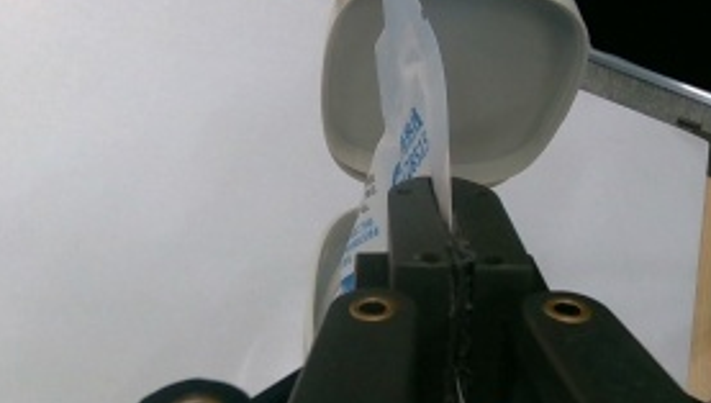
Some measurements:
1. From where this photo was taken, how far away is the point at (180, 327)? Reply in plain English.
26.8 cm, roughly.
2. From where this photo was taken, how far away is the pale oval dish at (473, 73)? Reply in plain English.
16.6 cm, roughly.
3. From where this photo was taken, how far away is the point at (704, 121)? Reply in plain English.
131.0 cm, roughly.
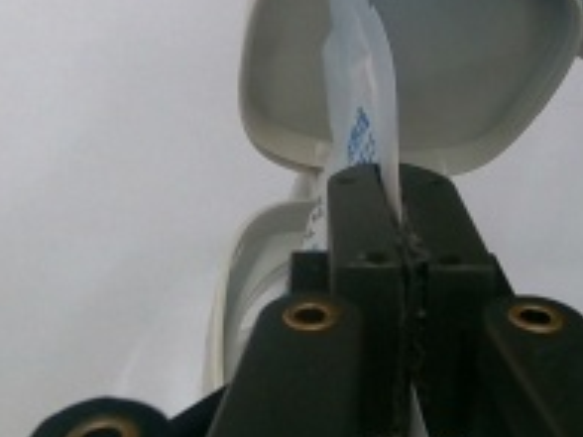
4. From where this photo was taken, how far away is the white bowl at (486, 43)? Reply in plain English.
14.7 cm, roughly.
5. From where this photo was taken, how far away is the point at (298, 370)? Reply in plain English.
6.9 cm, roughly.
6. From where this photo was taken, how far away is the point at (49, 63)? Reply in plain English.
31.5 cm, roughly.
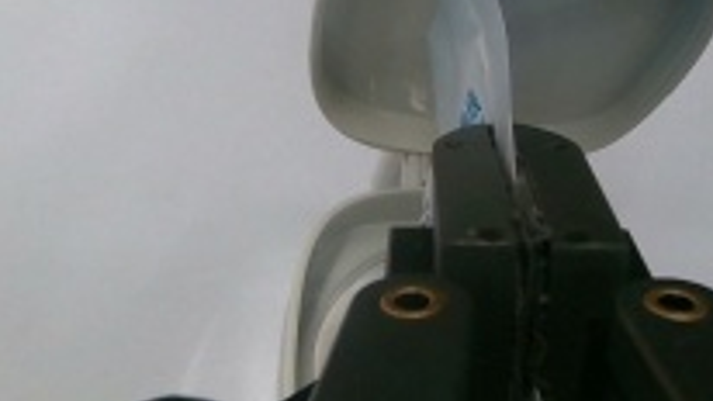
7. From where this photo was taken, how far away is the point at (365, 267)? Reply in plain English.
18.9 cm, roughly.
8. From where this photo was taken, how far away is the point at (19, 292)? Reply in plain English.
26.1 cm, roughly.
9. From where this photo was taken, how far away is the point at (306, 150)? Reply in plain English.
29.4 cm, roughly.
